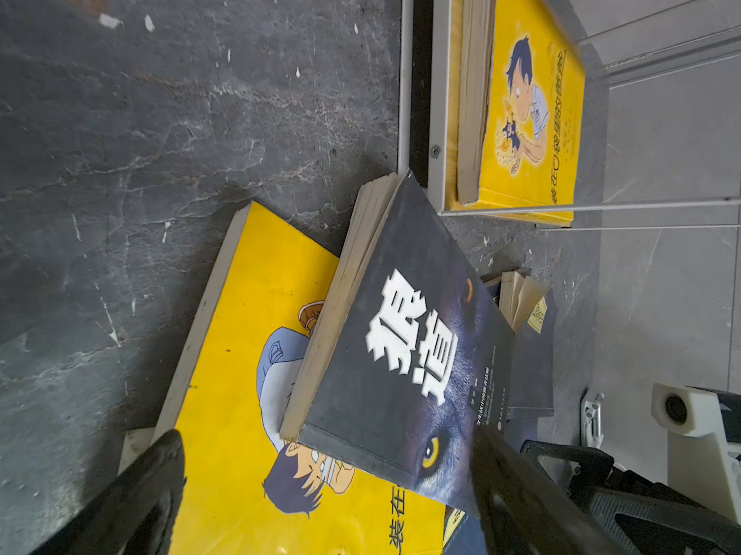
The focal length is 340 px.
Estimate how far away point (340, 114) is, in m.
0.202
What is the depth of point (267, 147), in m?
0.172
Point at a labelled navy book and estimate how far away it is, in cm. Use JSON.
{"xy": [407, 360], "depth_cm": 20.0}
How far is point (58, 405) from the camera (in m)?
0.121
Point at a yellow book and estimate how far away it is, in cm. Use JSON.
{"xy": [278, 507], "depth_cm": 15.0}
